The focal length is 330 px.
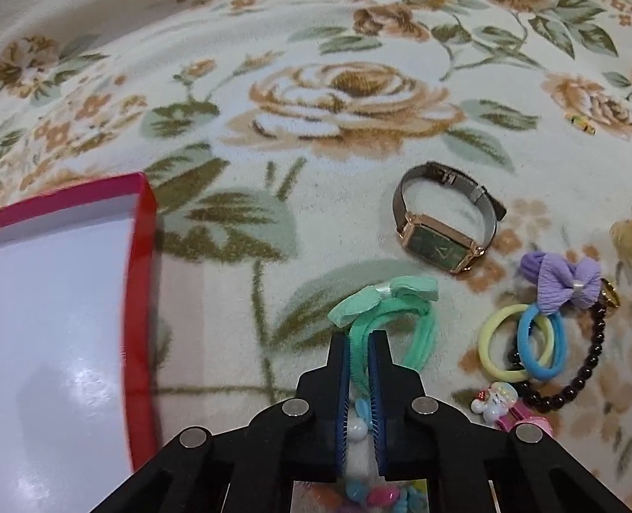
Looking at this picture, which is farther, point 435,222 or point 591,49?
point 591,49

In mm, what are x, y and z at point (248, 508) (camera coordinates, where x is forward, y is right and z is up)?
(48, -14, -46)

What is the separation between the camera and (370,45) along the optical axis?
0.865 feet

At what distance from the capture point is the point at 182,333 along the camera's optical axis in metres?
0.145

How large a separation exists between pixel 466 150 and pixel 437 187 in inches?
1.65

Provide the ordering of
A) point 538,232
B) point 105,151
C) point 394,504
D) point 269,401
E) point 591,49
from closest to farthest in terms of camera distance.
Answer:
point 394,504 < point 269,401 < point 538,232 < point 105,151 < point 591,49

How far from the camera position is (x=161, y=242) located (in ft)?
0.565

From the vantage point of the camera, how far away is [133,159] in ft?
0.663

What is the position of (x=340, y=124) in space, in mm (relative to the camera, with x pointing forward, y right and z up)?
(203, 14, 85)

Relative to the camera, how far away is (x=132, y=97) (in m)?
0.237

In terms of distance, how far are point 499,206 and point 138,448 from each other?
20.8cm

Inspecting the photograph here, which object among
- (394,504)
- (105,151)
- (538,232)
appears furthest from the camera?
(105,151)

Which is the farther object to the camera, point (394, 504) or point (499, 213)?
point (499, 213)

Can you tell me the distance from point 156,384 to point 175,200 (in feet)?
0.343

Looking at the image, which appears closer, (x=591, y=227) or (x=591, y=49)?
(x=591, y=227)

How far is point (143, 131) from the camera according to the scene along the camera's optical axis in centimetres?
21.4

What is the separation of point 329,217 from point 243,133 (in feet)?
0.289

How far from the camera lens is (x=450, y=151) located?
0.191 m

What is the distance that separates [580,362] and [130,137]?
0.321 m

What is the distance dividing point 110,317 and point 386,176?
0.548 ft

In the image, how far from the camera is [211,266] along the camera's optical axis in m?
0.163

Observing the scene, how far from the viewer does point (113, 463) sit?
0.360 feet

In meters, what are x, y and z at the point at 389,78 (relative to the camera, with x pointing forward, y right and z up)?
(0.231, 0.054, 0.139)
